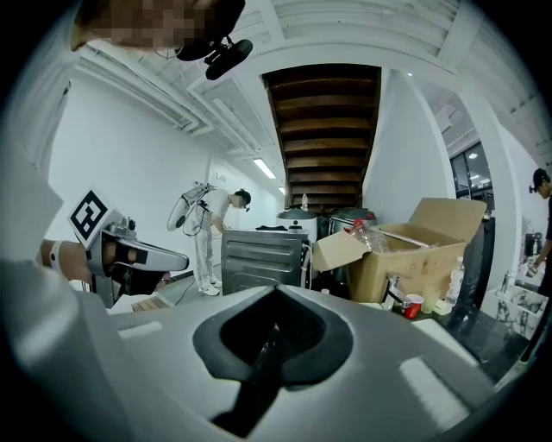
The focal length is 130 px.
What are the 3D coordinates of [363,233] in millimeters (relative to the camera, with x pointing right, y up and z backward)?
(557, -88, -736)

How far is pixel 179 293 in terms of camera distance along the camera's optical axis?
127.5 centimetres

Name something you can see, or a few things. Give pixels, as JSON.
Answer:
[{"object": "red cup", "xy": [412, 305]}, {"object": "pale bottle", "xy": [455, 281]}, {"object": "open cardboard box", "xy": [415, 251]}]

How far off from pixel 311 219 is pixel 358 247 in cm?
102.3

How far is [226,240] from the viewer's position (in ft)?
2.60

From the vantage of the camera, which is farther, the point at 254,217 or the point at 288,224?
the point at 254,217

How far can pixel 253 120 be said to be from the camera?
72.94 inches

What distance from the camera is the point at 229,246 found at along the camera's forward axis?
0.79 m

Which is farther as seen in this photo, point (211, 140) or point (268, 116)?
point (211, 140)

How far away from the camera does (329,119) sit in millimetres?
1362

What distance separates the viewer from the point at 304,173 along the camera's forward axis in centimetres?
214.6

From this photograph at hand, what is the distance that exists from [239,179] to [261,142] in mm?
1091

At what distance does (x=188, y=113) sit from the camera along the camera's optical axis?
1287 mm

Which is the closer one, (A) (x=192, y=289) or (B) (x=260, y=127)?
(A) (x=192, y=289)

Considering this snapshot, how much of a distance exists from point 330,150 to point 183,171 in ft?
7.29

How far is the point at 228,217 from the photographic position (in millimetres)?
2811

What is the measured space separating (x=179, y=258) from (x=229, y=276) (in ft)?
2.32

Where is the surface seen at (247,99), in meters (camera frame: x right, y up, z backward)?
(-0.345, 1.488, -1.261)
